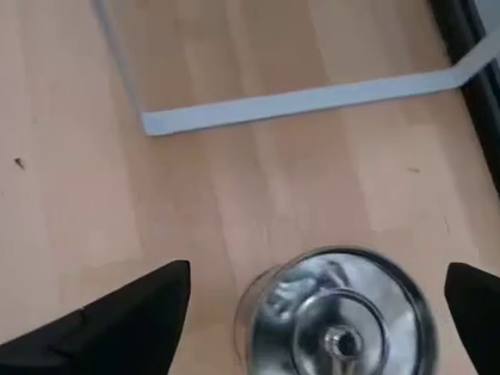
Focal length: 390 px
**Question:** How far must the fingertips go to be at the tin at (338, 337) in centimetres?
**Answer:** ~4.3 centimetres

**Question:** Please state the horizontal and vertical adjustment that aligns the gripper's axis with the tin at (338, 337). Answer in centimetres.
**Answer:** right by 0.9 centimetres, then down by 3.7 centimetres

